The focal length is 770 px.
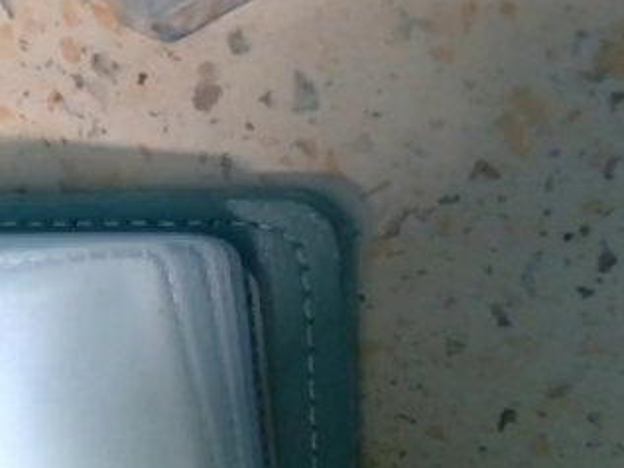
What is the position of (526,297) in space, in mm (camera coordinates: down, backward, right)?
(6, -73, 20)

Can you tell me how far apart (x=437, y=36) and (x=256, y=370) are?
0.04m

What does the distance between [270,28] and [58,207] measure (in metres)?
0.03

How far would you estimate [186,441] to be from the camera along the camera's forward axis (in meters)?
0.08

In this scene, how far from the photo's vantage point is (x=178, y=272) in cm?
7.7

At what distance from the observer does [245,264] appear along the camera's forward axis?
7.8 cm

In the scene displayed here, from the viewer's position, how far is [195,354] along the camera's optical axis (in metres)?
0.08

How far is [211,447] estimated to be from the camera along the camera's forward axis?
82 millimetres

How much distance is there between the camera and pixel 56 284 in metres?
0.08

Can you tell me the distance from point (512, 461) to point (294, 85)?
0.04 metres

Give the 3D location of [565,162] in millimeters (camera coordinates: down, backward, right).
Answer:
(-6, -69, 22)

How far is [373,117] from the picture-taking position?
0.07 m

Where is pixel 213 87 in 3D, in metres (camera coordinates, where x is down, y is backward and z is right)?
(-0.014, -0.076, -0.009)

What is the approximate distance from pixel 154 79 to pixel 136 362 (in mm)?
29

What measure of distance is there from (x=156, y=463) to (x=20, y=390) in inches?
0.71

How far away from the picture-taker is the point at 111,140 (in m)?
0.08

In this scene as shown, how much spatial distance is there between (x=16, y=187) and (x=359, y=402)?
44mm

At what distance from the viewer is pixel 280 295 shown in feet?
0.26
